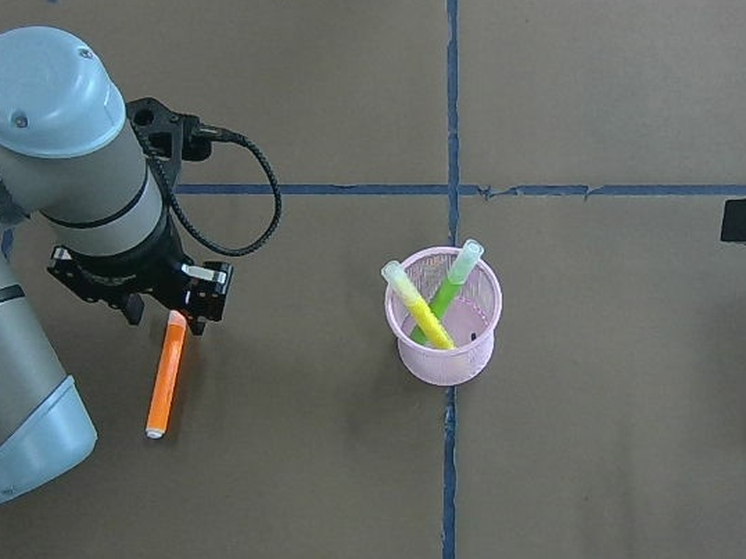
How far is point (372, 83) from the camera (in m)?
0.937
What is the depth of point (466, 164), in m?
0.906
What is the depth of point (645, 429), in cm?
81.8
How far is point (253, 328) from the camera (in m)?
0.851
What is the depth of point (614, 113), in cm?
93.1
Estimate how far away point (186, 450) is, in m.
0.815
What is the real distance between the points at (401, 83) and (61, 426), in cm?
50.2
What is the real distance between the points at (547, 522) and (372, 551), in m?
0.144
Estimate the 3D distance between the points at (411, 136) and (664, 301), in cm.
28.3
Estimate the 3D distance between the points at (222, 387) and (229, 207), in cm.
17.3
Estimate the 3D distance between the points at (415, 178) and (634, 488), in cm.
34.3
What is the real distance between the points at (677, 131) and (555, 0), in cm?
18.7
